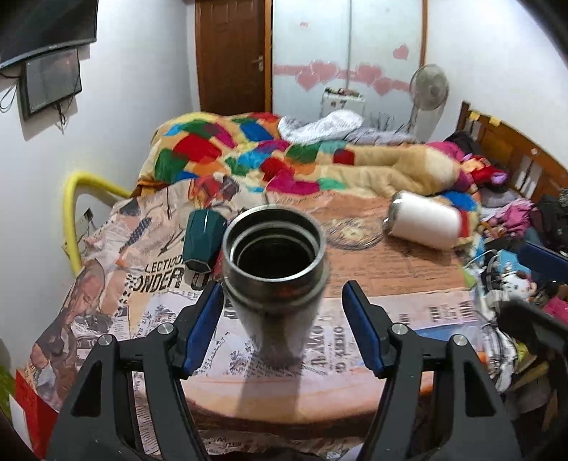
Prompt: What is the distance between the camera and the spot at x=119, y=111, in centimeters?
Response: ~107.1 centimeters

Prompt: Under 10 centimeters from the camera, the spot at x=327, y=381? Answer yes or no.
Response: no

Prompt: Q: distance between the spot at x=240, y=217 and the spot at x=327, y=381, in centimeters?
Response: ~22.9 centimeters

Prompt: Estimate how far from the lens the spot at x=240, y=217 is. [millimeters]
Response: ~116 millimeters

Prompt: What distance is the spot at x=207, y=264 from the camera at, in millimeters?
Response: ~311 millimeters

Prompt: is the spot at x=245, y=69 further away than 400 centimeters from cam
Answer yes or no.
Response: no

